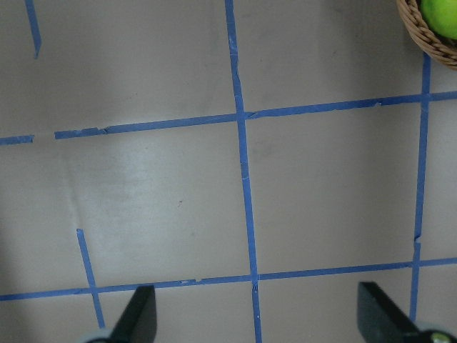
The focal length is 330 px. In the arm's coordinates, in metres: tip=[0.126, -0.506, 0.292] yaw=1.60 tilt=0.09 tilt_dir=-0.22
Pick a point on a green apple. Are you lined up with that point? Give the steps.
Green apple: pixel (443, 13)
Going straight down, the gripper lands at: (243, 171)
Offset right in the image: about 0.202 m
Offset up in the image: about 0.173 m
Image right, in the arm's axes = (cos(yaw), sin(yaw)) = (cos(1.60), sin(1.60)) = (-0.029, 1.000)
Image up, in the arm's axes = (-sin(yaw), cos(yaw)) = (-1.000, -0.029)
Move = offset right * image right + offset up * image up = 0.202 * (-0.029, 1.000) + 0.173 * (-1.000, -0.029) = (-0.179, 0.197) m
Goal = tip + move = (0.126, -0.506) + (-0.179, 0.197) = (-0.053, -0.309) m
Distance to move = sqrt((-0.179)^2 + 0.197^2) = 0.266 m
Lined up (within 0.02 m)? 0.266 >= 0.02, so no
